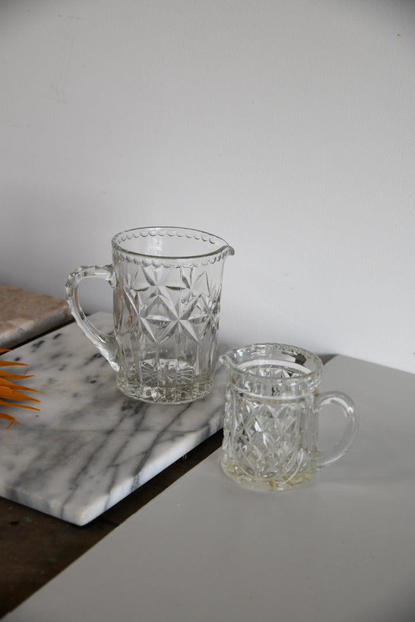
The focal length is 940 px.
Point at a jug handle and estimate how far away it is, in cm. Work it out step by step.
Location: (80, 317)
Endpoints: (81, 265), (115, 370)
Apparent size = √((115 − 81)² + (370 − 265)²) = 110 px
Real size ≈ 9.0 cm
Depth = focal length × real size ÷ apparent size = 940 × 9.0 ÷ 110 = 76.9 cm
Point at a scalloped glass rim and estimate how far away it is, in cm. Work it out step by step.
Location: (171, 234)
Endpoints: (112, 239), (233, 249)
Apparent size = √((233 − 112)² + (249 − 239)²) = 121 px
Real size ≈ 10.5 cm
Depth = focal length × real size ÷ apparent size = 940 × 10.5 ÷ 121 = 81.6 cm
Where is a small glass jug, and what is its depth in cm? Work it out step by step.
Location: (160, 311)
Endpoints: (157, 401), (162, 227)
Apparent size = √((162 − 157)² + (401 − 227)²) = 174 px
Real size ≈ 14.2 cm
Depth = focal length × real size ÷ apparent size = 940 × 14.2 ÷ 174 = 76.7 cm
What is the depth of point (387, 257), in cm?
84.2
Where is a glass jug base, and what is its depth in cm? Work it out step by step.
Location: (165, 391)
Endpoints: (118, 387), (210, 391)
Apparent size = √((210 − 118)² + (391 − 387)²) = 92 px
Real size ≈ 7.5 cm
Depth = focal length × real size ÷ apparent size = 940 × 7.5 ÷ 92 = 76.6 cm
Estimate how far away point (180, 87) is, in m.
0.897
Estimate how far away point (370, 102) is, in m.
0.809
